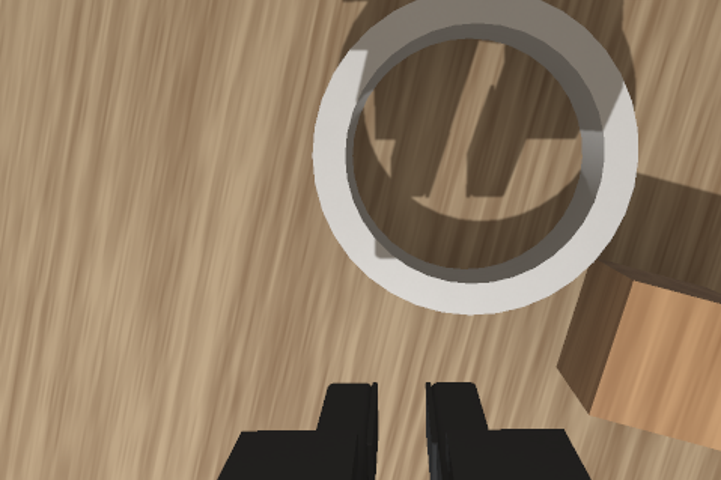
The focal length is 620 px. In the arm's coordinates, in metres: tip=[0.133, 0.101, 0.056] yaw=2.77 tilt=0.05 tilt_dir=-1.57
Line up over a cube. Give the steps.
Cube: at (663, 354)
Spot straight below the gripper: (404, 324)
Gap right in the picture ≈ 0.072 m
Gap up in the picture ≈ 0.002 m
Picture right, in the arm's axes = (cos(yaw), sin(yaw)) = (cos(2.77), sin(2.77)) = (-0.932, 0.363)
Picture up, in the arm's axes = (-sin(yaw), cos(yaw)) = (-0.363, -0.932)
Move = gap right × picture right + gap up × picture up = 0.072 × (-0.932, 0.363) + 0.002 × (-0.363, -0.932) = (-0.068, 0.024) m
Target = tip + move = (0.133, 0.101) + (-0.068, 0.024) = (0.065, 0.125) m
Distance to move = √((-0.068)² + 0.024²) = 0.072 m
Already lined up (within 0.02 m)? 0.072 ≥ 0.02, so no
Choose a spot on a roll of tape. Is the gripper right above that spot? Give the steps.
Roll of tape: at (598, 140)
Spot straight below the gripper: (404, 324)
Gap right in the picture ≈ 0.059 m
Gap up in the picture ≈ 0.062 m
Picture right, in the arm's axes = (cos(yaw), sin(yaw)) = (cos(2.77), sin(2.77)) = (-0.932, 0.363)
Picture up, in the arm's axes = (-sin(yaw), cos(yaw)) = (-0.363, -0.932)
Move = gap right × picture right + gap up × picture up = 0.059 × (-0.932, 0.363) + 0.062 × (-0.363, -0.932) = (-0.077, -0.036) m
Target = tip + move = (0.133, 0.101) + (-0.077, -0.036) = (0.056, 0.065) m
Distance to move = √((-0.077)² + (-0.036)²) = 0.085 m
Lined up (within 0.02 m)? 0.085 ≥ 0.02, so no
